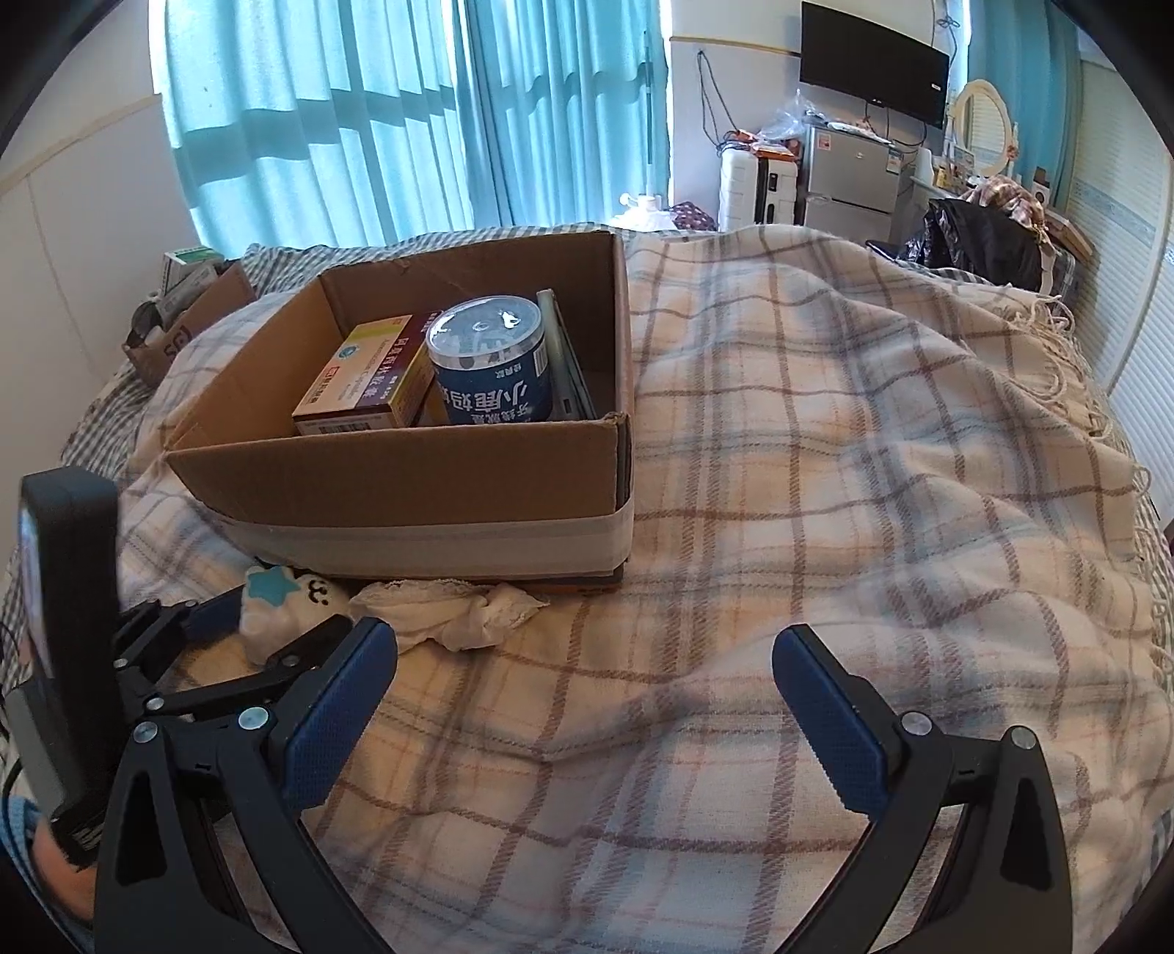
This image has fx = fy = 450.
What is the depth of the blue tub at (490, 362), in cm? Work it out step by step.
Real span ≈ 5.5 cm
Opposite edges: (434, 370), (547, 354)
Span in pixels = √((547 - 434)² + (370 - 354)²) = 114 px
Depth = focal length × real span / span in pixels = 450 × 5.5 / 114 = 21.7 cm
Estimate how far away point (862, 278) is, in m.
0.274
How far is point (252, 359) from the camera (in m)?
0.202
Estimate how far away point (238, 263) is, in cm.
46.9
